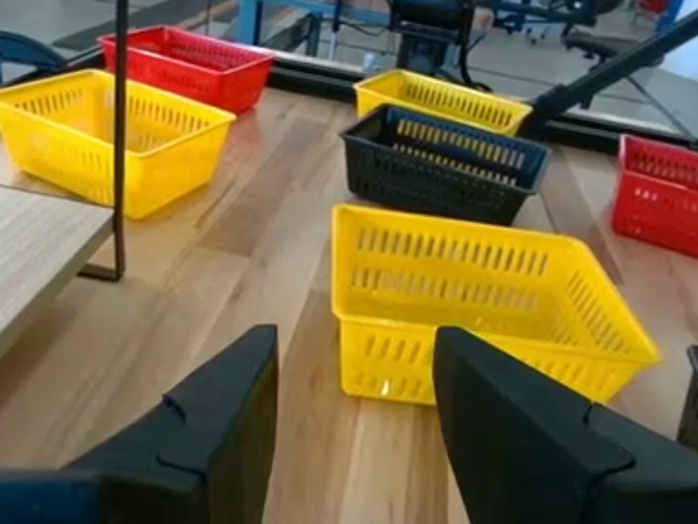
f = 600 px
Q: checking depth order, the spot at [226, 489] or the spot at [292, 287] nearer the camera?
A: the spot at [226, 489]
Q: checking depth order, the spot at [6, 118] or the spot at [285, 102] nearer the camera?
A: the spot at [6, 118]
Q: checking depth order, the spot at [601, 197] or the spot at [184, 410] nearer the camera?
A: the spot at [184, 410]
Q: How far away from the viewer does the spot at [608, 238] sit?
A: around 508 mm
